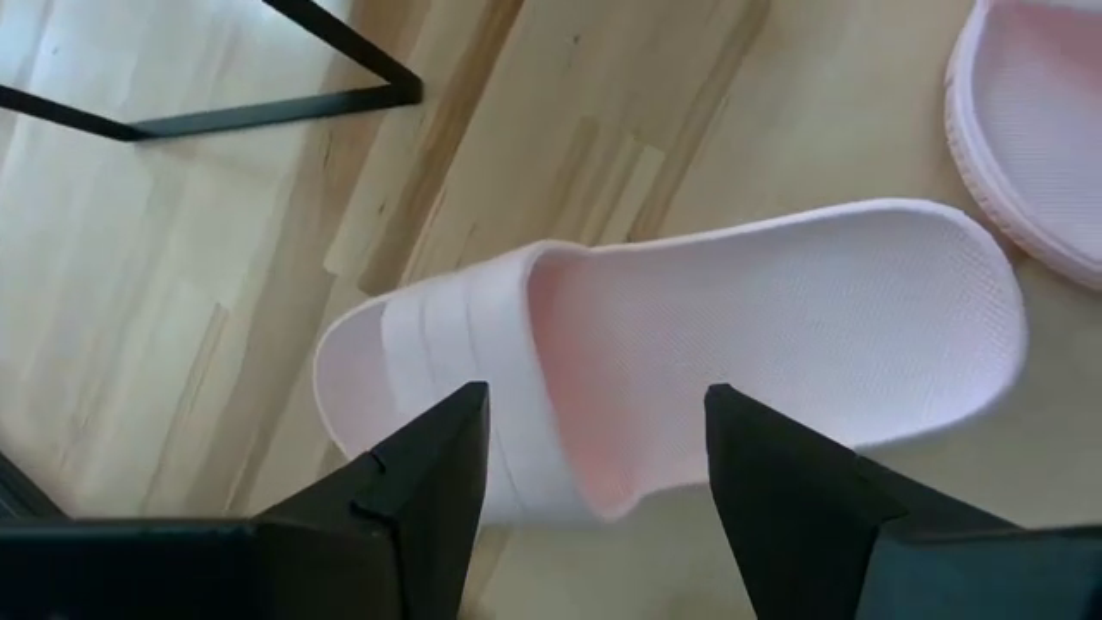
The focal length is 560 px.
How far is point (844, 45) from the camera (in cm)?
20.0
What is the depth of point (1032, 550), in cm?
3.9
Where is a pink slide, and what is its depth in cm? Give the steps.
Pixel: (839, 309)
Edge pixels: (341, 446), (1006, 261)
Apparent size = √((1006 − 341)² + (446 − 261)²) = 690 px
True size ≈ 24.5 cm
Depth = focal length × true size ÷ apparent size = 560 × 24.5 ÷ 690 = 19.9 cm
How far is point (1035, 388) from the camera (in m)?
0.181
